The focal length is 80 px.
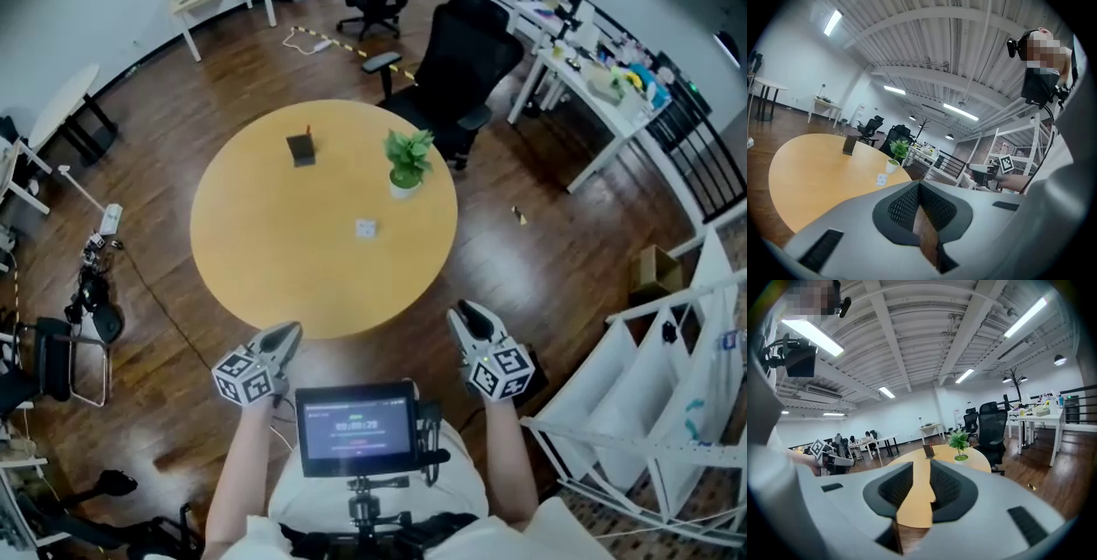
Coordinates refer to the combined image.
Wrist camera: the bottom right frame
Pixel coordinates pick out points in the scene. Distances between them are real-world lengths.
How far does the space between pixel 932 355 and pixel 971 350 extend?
145.8cm

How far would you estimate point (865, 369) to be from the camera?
6.511 feet

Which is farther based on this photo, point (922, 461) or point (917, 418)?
point (917, 418)

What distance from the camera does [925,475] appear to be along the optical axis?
56.5 cm

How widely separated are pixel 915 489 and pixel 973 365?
491.0 centimetres

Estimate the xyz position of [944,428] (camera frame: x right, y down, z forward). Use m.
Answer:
(1.242, 0.531, 4.342)

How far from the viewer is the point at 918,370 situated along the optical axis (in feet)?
9.771

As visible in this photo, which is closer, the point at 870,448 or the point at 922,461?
the point at 922,461

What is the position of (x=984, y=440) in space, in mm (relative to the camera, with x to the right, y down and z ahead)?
(1014, 329, 1093)

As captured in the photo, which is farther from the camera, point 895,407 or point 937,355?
point 895,407

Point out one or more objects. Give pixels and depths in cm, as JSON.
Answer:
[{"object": "card stand", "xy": [928, 452], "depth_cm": 84.7}]

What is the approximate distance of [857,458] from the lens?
10.449 ft

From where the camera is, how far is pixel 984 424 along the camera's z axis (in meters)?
1.100

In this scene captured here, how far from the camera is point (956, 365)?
303.0cm

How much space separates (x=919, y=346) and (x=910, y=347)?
23.8 cm

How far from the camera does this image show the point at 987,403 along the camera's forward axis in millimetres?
1036

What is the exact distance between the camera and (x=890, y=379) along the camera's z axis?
3.021 m

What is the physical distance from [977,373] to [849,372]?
5622 mm
